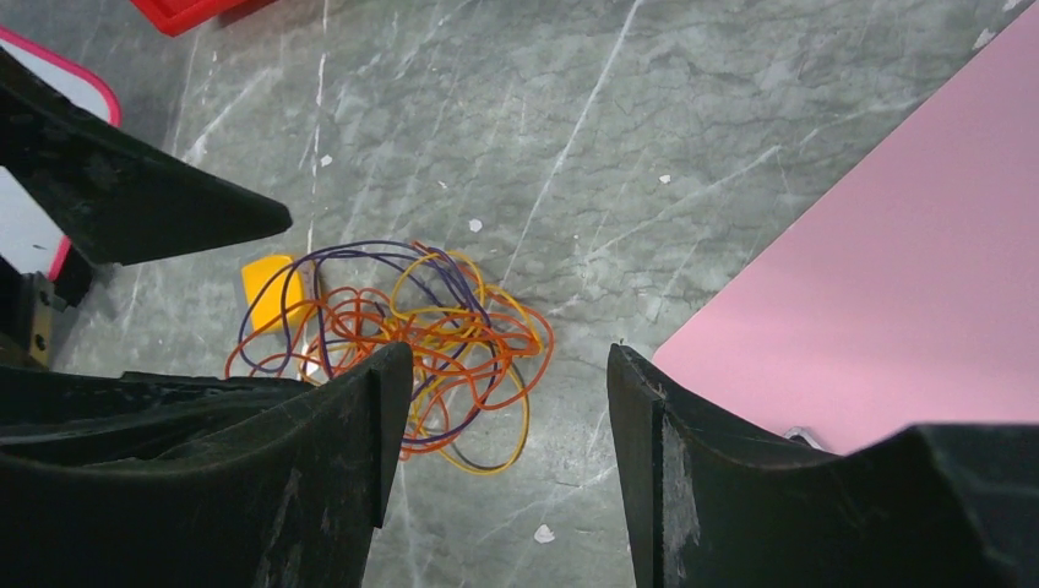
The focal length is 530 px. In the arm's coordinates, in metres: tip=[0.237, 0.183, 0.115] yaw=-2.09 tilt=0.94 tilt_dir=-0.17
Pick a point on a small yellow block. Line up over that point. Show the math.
Small yellow block: at (272, 288)
Where the gripper would land: (618, 330)
Offset right in the image ≈ -0.203 m
Offset up in the image ≈ 0.020 m
Image right, in the arm's axes = (cos(yaw), sin(yaw)) = (cos(-2.09), sin(-2.09)) = (-0.496, -0.868)
Image up, in the arm's axes = (-sin(yaw), cos(yaw)) = (0.868, -0.496)
Move = offset right · image right + offset up · image up = -0.203 · (-0.496, -0.868) + 0.020 · (0.868, -0.496) = (0.118, 0.166) m
Goal = tip + move = (0.237, 0.183) + (0.118, 0.166) = (0.355, 0.349) m
Length of the move = √(0.118² + 0.166²) = 0.204 m
Already lined up (within 0.02 m)? 0.204 ≥ 0.02, so no
